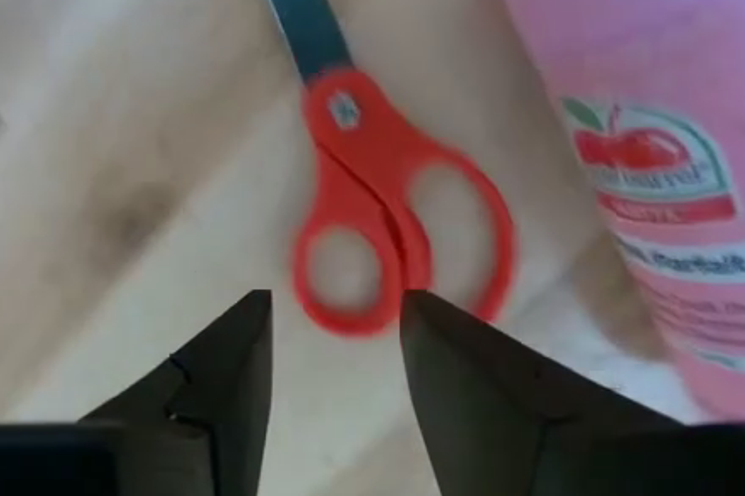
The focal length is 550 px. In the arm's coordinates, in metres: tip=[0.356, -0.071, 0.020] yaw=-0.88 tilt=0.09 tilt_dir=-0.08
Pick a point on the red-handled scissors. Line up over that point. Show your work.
Red-handled scissors: at (368, 215)
Spot straight below the gripper: (326, 259)
Error right in the picture ≈ 0.010 m
Error up in the picture ≈ 0.012 m
Picture right, in the arm's axes = (cos(yaw), sin(yaw)) = (cos(-0.88), sin(-0.88)) = (0.637, -0.771)
Picture up, in the arm's axes = (-sin(yaw), cos(yaw)) = (0.771, 0.637)
Move = error right * picture right + error up * picture up = 0.010 * (0.637, -0.771) + 0.012 * (0.771, 0.637) = (0.016, 0.000) m
Goal = tip + move = (0.356, -0.071) + (0.016, 0.000) = (0.372, -0.071) m
Distance to move = sqrt(0.016^2 + 0.000^2) = 0.016 m
Lined up before moving (within 0.02 m)? 0.016 < 0.02, so yes
